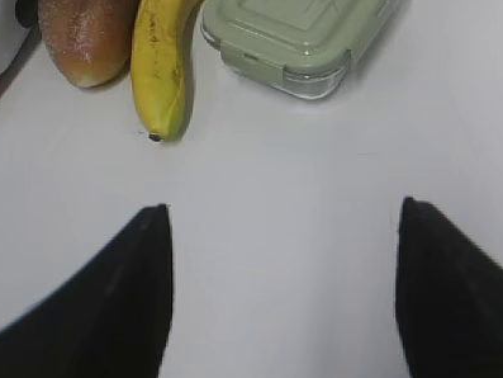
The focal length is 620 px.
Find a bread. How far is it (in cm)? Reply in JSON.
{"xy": [90, 14], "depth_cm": 41.0}
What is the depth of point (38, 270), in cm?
36.8
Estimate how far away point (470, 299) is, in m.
0.084
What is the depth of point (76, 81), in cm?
42.4
